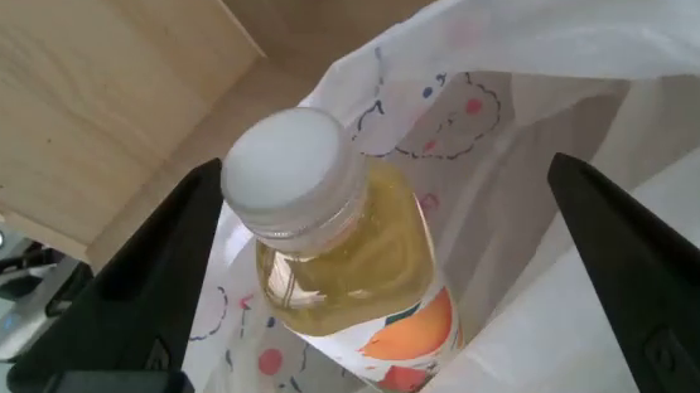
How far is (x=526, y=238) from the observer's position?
219 millimetres

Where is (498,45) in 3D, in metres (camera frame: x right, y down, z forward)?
(0.061, -0.062, 0.168)

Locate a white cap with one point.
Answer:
[286, 155]

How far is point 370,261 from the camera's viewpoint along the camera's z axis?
4.89 inches

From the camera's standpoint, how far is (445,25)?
16.1 cm

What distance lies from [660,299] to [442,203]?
183 millimetres

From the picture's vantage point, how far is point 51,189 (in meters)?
0.446

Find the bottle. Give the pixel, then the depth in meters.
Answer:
(343, 262), 0.123 meters

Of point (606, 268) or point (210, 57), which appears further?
point (210, 57)

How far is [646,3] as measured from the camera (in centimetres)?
15.4

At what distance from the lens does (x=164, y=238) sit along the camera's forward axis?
0.086 m

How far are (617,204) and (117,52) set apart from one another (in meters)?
0.485

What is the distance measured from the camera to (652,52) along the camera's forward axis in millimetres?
163

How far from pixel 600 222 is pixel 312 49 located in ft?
1.481

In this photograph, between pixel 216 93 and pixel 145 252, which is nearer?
pixel 145 252

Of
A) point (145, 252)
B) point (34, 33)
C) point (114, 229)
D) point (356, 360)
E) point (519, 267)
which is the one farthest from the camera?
point (114, 229)

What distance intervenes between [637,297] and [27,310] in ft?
5.285

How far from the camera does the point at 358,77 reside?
0.166 metres

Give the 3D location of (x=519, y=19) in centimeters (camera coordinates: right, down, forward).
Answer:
(6.7, -7.1, 16.1)
